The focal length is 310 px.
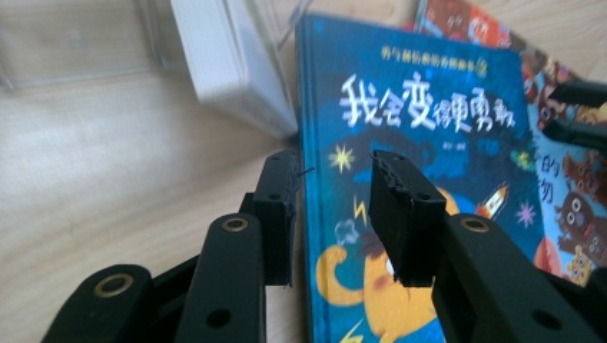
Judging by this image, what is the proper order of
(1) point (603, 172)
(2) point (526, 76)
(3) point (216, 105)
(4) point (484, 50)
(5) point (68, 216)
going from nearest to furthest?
(3) point (216, 105)
(5) point (68, 216)
(4) point (484, 50)
(2) point (526, 76)
(1) point (603, 172)

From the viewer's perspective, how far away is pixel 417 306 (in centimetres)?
20.8

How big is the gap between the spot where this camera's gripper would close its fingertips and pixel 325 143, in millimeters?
89

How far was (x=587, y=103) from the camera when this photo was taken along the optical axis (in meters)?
0.280

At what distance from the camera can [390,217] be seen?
0.091 m

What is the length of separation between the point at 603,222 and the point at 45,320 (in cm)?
46.1

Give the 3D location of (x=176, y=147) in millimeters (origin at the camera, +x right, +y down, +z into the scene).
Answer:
(-79, -15, 193)

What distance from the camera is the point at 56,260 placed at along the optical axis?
16.5 centimetres

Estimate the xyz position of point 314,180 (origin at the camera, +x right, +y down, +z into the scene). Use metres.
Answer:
(0.007, 0.006, 0.193)

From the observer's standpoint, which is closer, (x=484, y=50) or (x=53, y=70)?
(x=53, y=70)

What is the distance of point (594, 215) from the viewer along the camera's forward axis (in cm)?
30.6

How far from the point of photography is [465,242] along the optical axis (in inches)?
2.63

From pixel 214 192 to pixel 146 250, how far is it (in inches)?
2.01

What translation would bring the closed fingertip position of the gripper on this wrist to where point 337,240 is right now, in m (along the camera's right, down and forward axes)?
(0.011, 0.041, 0.081)

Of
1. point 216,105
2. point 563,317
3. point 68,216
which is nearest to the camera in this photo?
point 563,317

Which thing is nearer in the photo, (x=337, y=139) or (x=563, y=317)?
(x=563, y=317)

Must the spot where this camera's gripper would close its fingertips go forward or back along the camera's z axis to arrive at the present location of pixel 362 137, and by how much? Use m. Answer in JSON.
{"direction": "forward", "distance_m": 0.097}

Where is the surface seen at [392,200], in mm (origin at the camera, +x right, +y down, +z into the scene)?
(26, 8, 89)

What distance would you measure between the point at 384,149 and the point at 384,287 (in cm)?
9.2

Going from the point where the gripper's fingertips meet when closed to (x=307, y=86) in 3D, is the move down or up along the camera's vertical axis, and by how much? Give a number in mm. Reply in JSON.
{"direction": "up", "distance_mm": 57}

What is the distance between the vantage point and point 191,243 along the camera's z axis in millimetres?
190

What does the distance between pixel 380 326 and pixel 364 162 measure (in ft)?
0.347

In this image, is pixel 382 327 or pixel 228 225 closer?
pixel 228 225

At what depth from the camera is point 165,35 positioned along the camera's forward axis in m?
0.199

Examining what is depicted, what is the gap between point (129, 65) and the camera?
18.9 cm

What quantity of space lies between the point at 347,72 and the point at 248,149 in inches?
3.35

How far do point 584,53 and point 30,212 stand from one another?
0.552m
